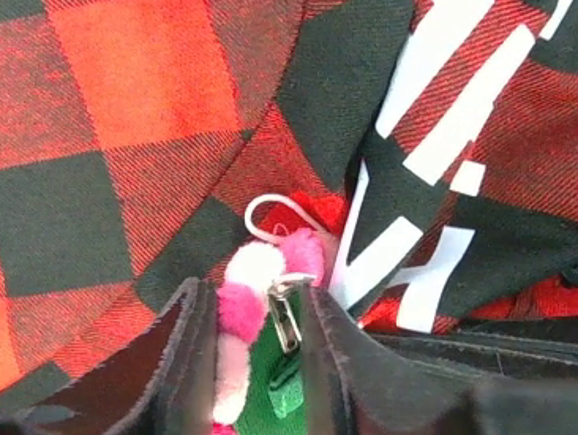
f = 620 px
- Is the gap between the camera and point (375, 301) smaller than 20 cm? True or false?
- true
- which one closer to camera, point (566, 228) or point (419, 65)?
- point (419, 65)
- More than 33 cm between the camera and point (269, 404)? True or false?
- false
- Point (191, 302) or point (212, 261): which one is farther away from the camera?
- point (212, 261)
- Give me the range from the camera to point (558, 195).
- 15.1 cm
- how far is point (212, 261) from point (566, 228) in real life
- 9.2 cm
